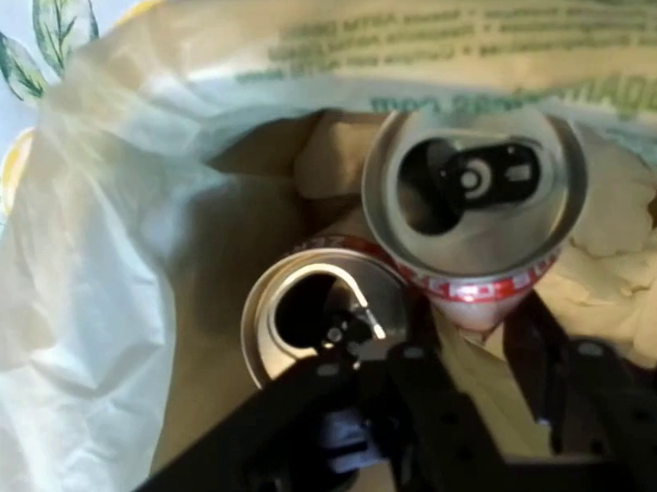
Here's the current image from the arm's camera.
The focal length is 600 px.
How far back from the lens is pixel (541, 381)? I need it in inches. around 5.6 in
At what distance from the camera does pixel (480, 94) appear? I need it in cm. around 9.9 cm
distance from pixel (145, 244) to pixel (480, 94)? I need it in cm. around 7.5 cm
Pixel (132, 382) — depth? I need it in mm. around 137 mm
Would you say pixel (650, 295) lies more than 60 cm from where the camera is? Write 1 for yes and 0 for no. 0
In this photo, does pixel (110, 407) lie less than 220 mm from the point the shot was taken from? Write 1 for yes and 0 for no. 1
